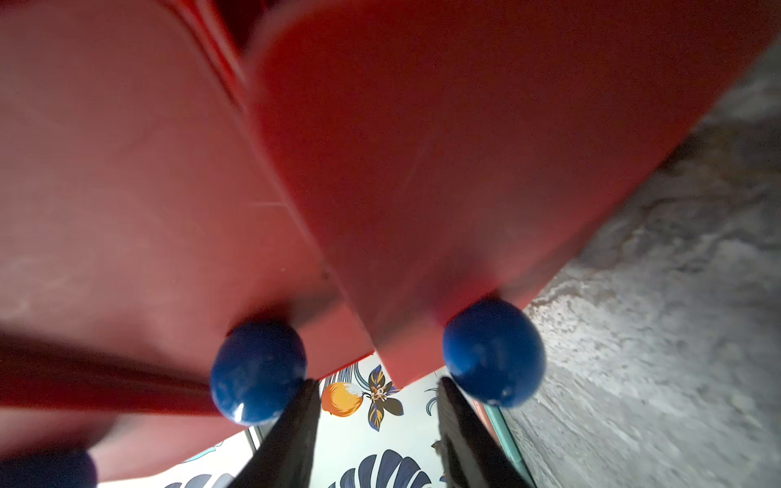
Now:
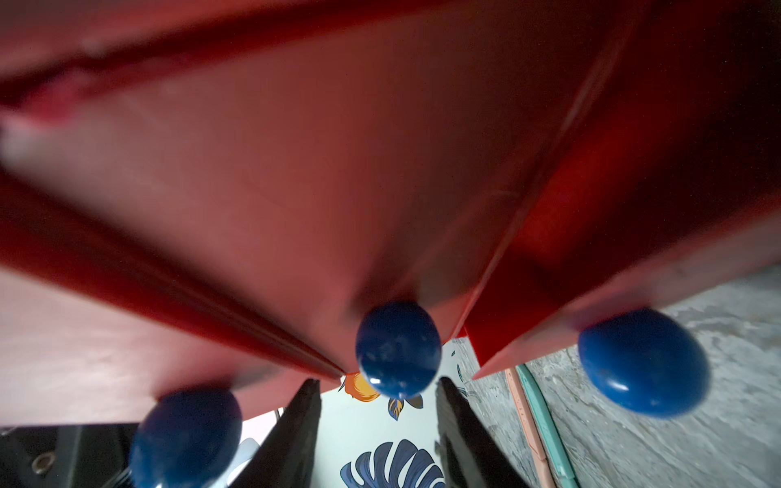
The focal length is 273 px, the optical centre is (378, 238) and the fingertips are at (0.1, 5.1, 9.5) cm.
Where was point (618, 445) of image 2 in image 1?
[539, 420]
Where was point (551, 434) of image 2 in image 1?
[498, 422]
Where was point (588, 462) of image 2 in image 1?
[527, 442]
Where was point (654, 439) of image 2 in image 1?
[558, 409]
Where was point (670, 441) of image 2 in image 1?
[567, 408]
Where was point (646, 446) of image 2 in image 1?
[555, 417]
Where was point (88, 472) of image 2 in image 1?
out of view
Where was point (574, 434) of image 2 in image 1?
[513, 417]
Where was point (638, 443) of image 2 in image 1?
[550, 415]
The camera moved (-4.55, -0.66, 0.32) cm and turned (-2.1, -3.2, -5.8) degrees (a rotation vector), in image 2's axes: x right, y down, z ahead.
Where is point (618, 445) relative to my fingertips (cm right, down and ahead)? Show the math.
In image 1: (539, 420)
Lens distortion: small
With the camera's turn undone = (539, 420) rotated by (2.1, 3.2, 5.8) degrees = (537, 428)
Shift in x = 537 - 618 = -81 px
Pixels from centre = 537 - 378 = 159 px
Depth = (focal length · move right - pixels from centre · move ahead) / shift = (273 · (-4.55) - 159 · 0.32) / (-81) = (-1242.15 - 50.88) / (-81) = -1293.03 / (-81) = 16.0 cm
Right of the camera ≈ 14.1 cm
Down from the camera ≈ 11.3 cm
Offset = (right, down, depth) - fingertips = (14.1, 11.3, 16.0) - (0.1, 5.1, 9.5) = (14.0, 6.2, 6.5) cm
Between the fingers? no
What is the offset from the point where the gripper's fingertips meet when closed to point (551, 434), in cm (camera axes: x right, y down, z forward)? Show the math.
In image 1: (498, 422)
Lens distortion: small
With the camera's turn undone = (498, 422) rotated by (2.1, 3.2, 5.8) degrees = (494, 424)
Shift in x = 494 - 551 = -57 px
Pixels from centre = 494 - 378 = 116 px
Depth = (focal length · move right - pixels from centre · move ahead) / shift = (273 · (-4.55) - 116 · 0.32) / (-57) = (-1242.15 - 37.12) / (-57) = -1279.27 / (-57) = 22.4 cm
Right of the camera ≈ 14.2 cm
Down from the camera ≈ 15.0 cm
Offset = (right, down, depth) - fingertips = (14.2, 15.0, 22.4) - (0.1, 5.1, 9.5) = (14.1, 9.9, 12.9) cm
Between the fingers? no
